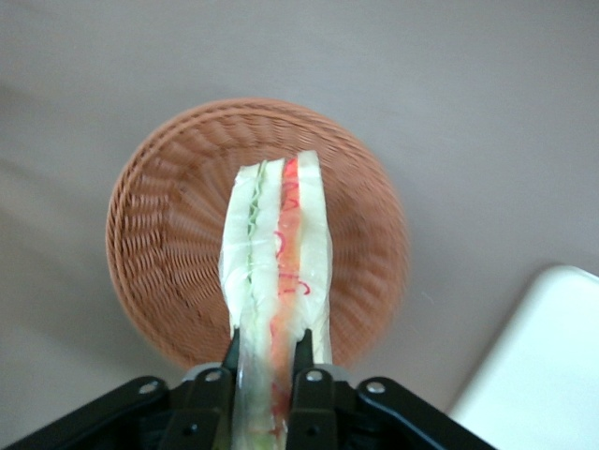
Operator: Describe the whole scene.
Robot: A black gripper holds a sandwich in clear wrapping above a round brown woven basket. The basket sits on a plain grey surface, and part of a smooth white object shows at the lower right.
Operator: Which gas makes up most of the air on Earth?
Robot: Nitrogen
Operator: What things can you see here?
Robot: There is a toy-like or wrapped sandwich, a round brown woven basket, a black gripper and part of a white object with a rounded corner.
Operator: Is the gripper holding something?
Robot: Yes, it is.
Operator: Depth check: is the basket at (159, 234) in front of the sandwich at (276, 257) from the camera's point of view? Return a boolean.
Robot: False
